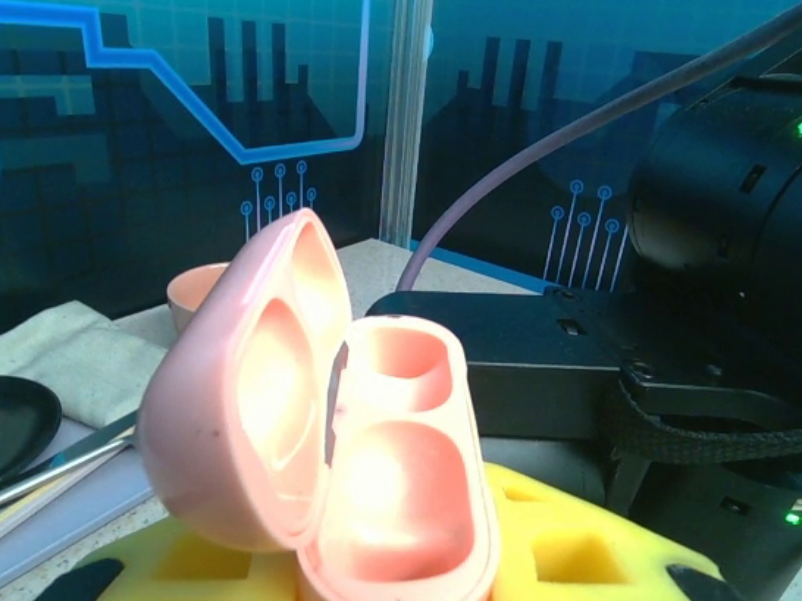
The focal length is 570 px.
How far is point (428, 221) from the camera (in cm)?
89.5
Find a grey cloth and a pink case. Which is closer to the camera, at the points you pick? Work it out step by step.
Grey cloth: at (97, 366), depth ≈ 46.0 cm
Pink case: at (391, 526), depth ≈ 6.5 cm
Depths: 6.5 < 46.0
Answer: pink case
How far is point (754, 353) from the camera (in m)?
0.127
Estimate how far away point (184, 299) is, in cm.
50.4
